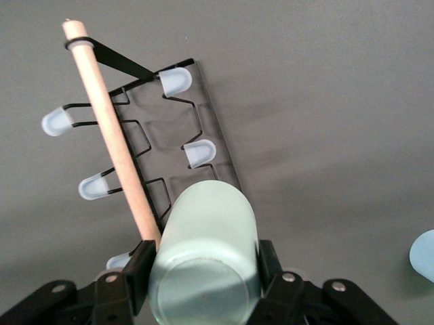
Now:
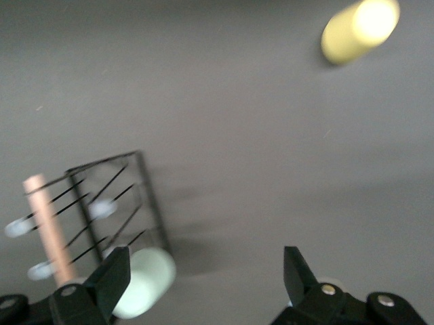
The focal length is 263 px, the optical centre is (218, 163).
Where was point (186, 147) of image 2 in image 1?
[256, 49]
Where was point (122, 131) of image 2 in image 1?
[173, 34]
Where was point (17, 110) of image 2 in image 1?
[40, 20]
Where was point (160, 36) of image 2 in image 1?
out of view
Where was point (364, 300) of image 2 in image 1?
on the gripper
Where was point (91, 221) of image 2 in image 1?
[140, 158]
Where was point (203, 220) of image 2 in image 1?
[284, 146]
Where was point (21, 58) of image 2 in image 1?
out of view
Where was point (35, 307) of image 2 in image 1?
on the gripper
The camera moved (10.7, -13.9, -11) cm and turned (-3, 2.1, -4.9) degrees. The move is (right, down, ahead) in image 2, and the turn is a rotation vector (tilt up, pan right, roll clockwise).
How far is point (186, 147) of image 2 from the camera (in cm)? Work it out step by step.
Match in image 1: (256, 49)
Lens distortion: small
Without the rotation = (256, 49) rotated by (3, -2.1, 4.9) degrees = (257, 36)
Disparity in y = 36 − 147 = -111 px
Pixels from centre = 36 − 163 = -127 px
Depth = (focal length × move down − pixels from centre × move ahead) / disparity = (263 × (-13.9) − (-127) × (-11)) / (-111) = (-3655.7 − 1397) / (-111) = -5052.7 / (-111) = 45.5 cm
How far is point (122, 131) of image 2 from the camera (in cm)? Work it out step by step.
Match in image 1: (173, 34)
Lens distortion: small
Without the rotation = (173, 34) rotated by (3, -2.1, 4.9) degrees = (174, 12)
Disparity in y = 12 − 131 = -119 px
Pixels from centre = 12 − 163 = -151 px
Depth = (focal length × move down − pixels from centre × move ahead) / disparity = (263 × (-13.9) − (-151) × (-11)) / (-119) = (-3655.7 − 1661) / (-119) = -5316.7 / (-119) = 44.7 cm
